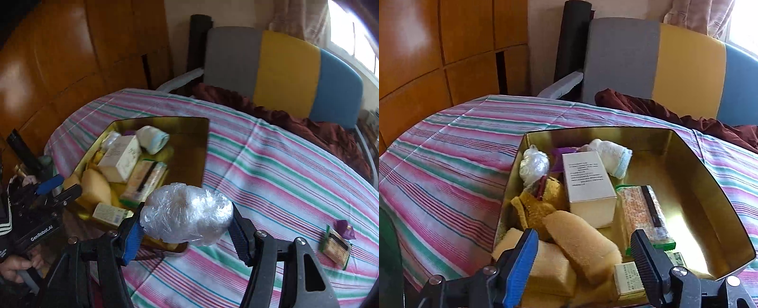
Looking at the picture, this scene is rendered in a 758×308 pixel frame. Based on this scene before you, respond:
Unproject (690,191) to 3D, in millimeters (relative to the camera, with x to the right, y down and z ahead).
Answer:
(199, 56, 265)

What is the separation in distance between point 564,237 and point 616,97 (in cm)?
51.2

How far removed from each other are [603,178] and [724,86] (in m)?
1.01

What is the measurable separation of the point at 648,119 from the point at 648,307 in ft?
1.45

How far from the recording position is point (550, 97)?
69.8 centimetres

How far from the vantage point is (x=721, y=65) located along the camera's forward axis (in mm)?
704

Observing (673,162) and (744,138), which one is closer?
(673,162)

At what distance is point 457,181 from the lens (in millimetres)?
307

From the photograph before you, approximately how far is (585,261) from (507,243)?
67 mm

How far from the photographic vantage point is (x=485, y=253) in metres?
0.20

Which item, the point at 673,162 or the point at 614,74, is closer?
the point at 673,162

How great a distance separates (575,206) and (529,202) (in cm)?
5.2

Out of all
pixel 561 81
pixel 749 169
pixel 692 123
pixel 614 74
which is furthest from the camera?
pixel 614 74

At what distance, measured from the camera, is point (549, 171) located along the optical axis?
0.29 m

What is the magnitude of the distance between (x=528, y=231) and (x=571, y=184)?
4.36 inches

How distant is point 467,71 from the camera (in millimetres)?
827

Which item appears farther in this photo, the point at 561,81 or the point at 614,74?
the point at 614,74

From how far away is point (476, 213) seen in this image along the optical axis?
0.818 ft

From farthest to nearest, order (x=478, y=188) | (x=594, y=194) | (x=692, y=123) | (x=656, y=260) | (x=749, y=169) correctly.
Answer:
(x=692, y=123), (x=749, y=169), (x=478, y=188), (x=594, y=194), (x=656, y=260)

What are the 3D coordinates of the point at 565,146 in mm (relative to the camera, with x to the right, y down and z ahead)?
(-5, -13, 346)

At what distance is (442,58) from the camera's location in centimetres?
65.1

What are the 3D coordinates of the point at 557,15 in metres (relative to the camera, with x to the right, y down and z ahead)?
(-0.096, -0.984, 1.114)

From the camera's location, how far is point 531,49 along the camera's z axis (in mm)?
1311
